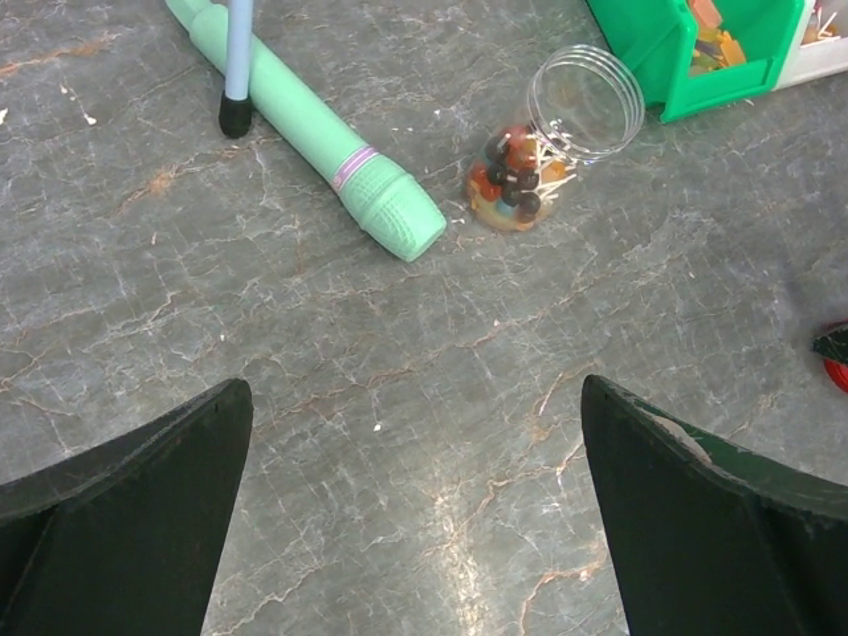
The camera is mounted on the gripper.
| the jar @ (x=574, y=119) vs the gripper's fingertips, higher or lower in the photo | Higher. |
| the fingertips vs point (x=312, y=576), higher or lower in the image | Higher. |
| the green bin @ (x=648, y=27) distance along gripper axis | 35.2 cm. |
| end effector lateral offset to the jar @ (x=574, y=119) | Right: 8.4 cm. |
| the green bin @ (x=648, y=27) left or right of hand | Right. |
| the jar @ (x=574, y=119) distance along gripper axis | 19.2 cm. |
